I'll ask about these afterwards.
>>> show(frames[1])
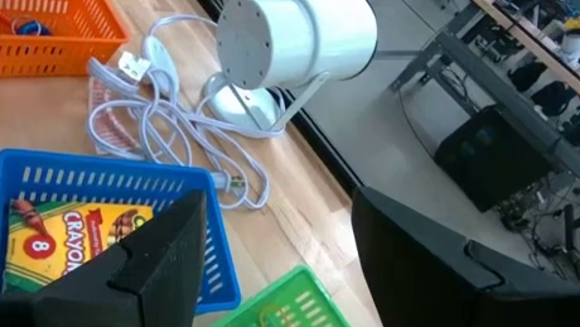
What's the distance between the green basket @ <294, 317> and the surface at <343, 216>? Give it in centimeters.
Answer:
Approx. 17.4 centimeters
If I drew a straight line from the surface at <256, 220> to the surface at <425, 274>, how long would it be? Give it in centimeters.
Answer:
Approx. 34.1 centimeters
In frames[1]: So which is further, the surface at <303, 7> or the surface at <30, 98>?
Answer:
The surface at <303, 7>
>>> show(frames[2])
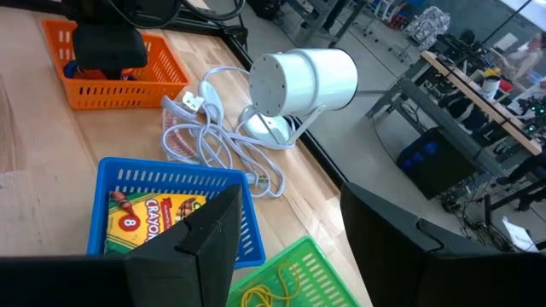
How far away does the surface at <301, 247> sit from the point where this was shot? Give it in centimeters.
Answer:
Approx. 32.0 centimeters
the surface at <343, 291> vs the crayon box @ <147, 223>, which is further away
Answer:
The surface at <343, 291>
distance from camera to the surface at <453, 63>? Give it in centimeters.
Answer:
Approx. 255.7 centimeters
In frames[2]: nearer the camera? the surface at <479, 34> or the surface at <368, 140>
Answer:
The surface at <368, 140>
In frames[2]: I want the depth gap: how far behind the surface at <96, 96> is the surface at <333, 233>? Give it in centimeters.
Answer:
Approx. 9.8 centimeters
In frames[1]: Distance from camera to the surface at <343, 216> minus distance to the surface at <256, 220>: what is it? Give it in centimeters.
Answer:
Approx. 8.2 centimeters
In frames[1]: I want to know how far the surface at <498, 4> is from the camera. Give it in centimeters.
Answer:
Approx. 255.1 centimeters
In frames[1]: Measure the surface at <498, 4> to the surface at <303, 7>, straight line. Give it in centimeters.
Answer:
Approx. 261.6 centimeters
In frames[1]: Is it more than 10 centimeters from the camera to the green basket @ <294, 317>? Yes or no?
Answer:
Yes
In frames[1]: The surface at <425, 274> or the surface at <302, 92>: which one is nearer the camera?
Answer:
The surface at <425, 274>
